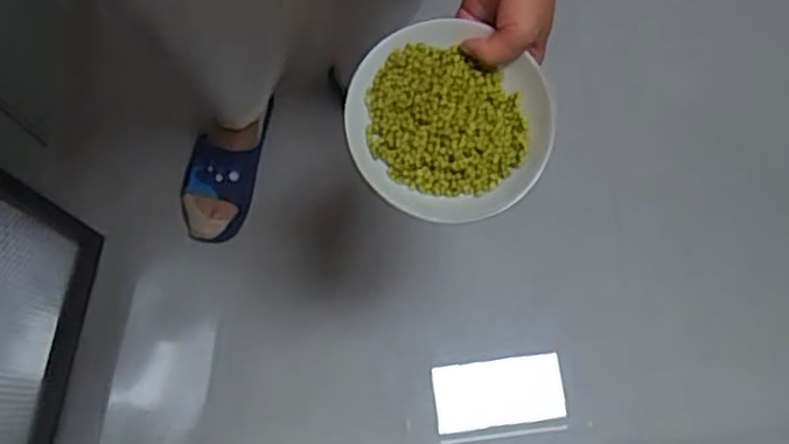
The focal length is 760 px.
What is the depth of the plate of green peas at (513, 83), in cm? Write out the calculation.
Edge pixels: (343, 120), (555, 120)
Real span ~ 16.3 cm
Span in pixels = 555 - 343 = 212 px
Distance from the camera = focal length * real span / span in pixels = 760 * 16.3 / 212 = 58.4 cm
